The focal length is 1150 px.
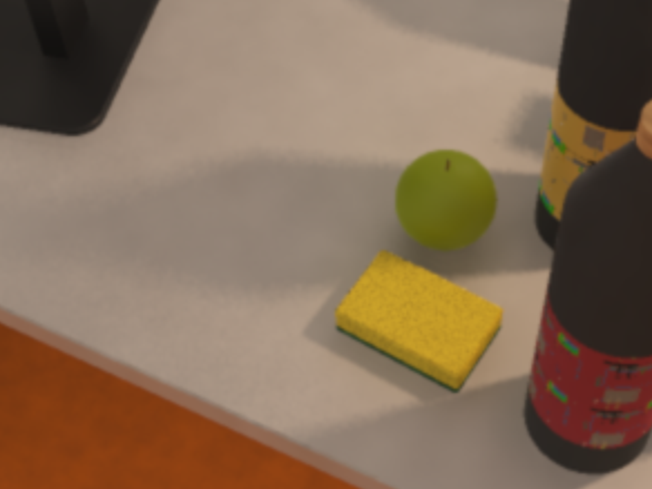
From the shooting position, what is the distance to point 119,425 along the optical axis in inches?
69.43

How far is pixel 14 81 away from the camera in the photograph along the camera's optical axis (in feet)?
3.369

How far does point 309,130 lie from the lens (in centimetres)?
98.9

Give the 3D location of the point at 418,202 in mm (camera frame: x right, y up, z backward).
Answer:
(69, 32, -860)

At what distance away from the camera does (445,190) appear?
0.854m

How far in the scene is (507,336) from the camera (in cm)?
85.9

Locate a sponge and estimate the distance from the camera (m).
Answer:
(418, 320), 0.840 m

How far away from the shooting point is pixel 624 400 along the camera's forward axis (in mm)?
707

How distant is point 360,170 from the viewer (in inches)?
37.80

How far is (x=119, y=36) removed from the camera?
3.463 feet
